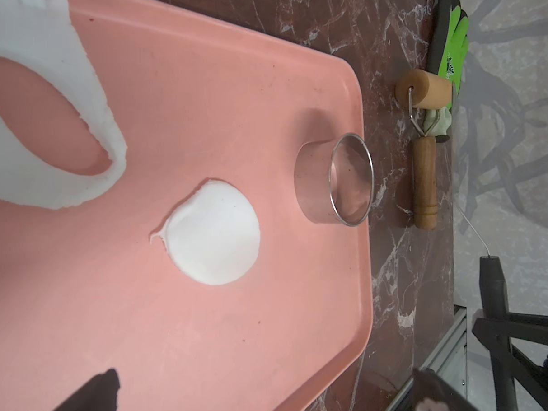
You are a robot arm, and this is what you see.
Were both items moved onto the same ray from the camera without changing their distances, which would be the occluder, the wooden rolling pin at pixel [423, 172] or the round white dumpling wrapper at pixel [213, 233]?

the round white dumpling wrapper

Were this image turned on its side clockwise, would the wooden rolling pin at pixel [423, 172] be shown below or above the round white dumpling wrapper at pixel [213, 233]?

below

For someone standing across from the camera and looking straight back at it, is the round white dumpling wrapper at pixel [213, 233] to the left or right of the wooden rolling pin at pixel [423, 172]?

right

